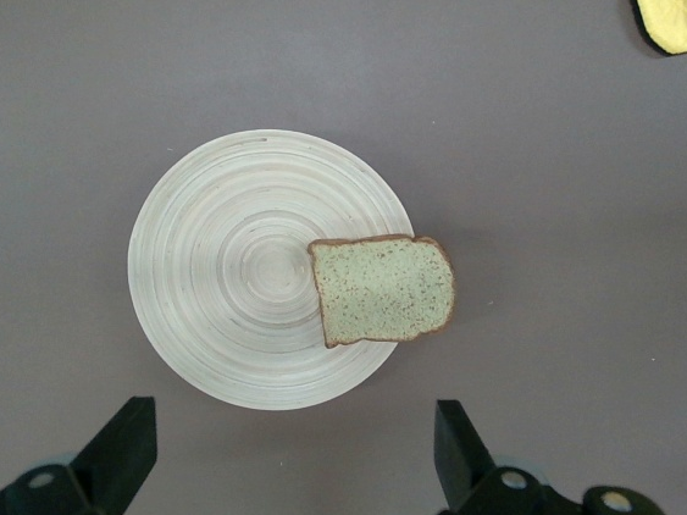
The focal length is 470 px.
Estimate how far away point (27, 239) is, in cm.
51.0
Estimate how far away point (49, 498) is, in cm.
9.7
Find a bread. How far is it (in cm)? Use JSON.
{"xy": [387, 288], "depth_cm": 47.9}
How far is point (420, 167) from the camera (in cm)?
50.8
